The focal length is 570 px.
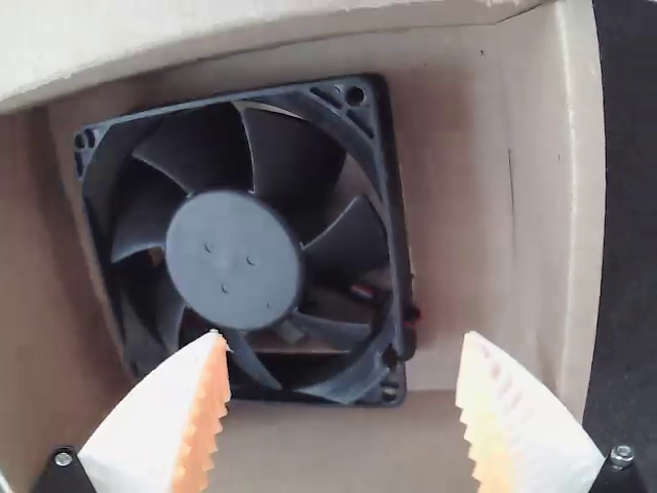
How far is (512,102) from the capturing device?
0.14 metres

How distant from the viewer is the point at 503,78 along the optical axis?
150mm

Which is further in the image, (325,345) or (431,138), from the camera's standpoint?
(325,345)

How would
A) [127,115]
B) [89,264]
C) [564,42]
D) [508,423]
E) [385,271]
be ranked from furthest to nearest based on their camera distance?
[89,264] → [385,271] → [127,115] → [508,423] → [564,42]

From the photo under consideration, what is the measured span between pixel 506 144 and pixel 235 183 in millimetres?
80

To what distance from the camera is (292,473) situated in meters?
0.17

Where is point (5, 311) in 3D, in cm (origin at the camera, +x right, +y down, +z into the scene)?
(-11.1, 1.8, 15.9)

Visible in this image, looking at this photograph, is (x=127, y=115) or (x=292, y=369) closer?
(x=127, y=115)

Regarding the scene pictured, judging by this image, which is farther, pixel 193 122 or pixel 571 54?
pixel 193 122

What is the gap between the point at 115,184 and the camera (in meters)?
0.17

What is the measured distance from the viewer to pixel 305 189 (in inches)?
6.23

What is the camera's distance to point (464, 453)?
16.4 cm

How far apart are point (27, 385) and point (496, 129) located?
17.7cm

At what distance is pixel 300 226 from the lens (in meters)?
0.16

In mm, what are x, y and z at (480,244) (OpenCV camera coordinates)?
(45, -4, 173)

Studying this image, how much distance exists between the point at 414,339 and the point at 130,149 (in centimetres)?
10.7

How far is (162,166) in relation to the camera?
15.6cm

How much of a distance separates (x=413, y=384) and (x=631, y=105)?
124 mm

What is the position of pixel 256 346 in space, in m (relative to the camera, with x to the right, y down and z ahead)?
(-0.027, 0.030, 0.190)

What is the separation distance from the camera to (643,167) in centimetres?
15.4

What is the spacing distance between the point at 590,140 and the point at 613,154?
0.291 feet

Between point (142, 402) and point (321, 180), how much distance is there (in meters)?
0.08

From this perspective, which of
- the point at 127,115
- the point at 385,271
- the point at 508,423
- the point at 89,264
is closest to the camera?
the point at 508,423
